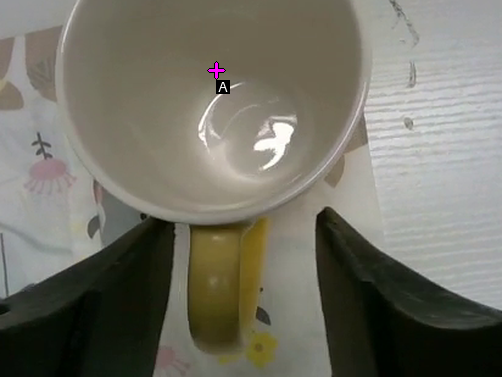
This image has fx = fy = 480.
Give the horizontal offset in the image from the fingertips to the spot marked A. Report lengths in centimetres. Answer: left by 1.0
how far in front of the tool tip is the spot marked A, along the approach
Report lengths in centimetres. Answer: 5.4
